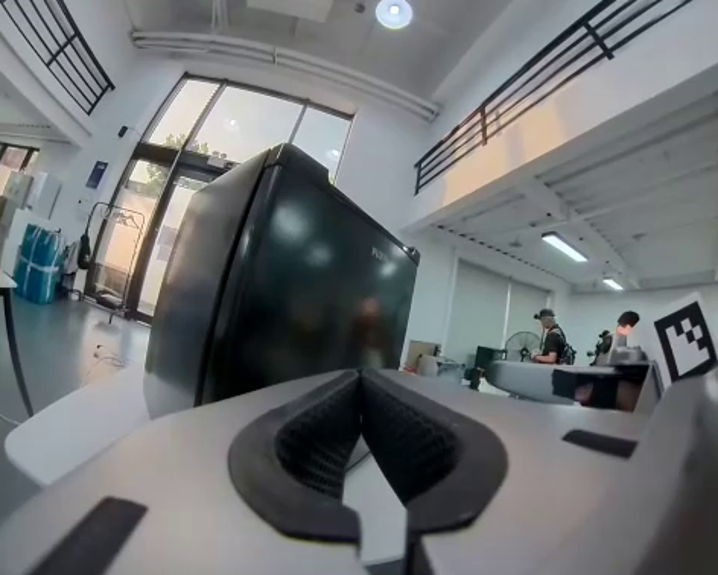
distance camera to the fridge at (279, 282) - 0.25 metres
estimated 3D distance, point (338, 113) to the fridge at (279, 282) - 4.58 metres
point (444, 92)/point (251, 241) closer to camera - Point (251, 241)
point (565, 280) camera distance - 4.61 metres
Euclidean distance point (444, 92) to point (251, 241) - 4.52 metres
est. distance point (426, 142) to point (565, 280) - 4.79 metres
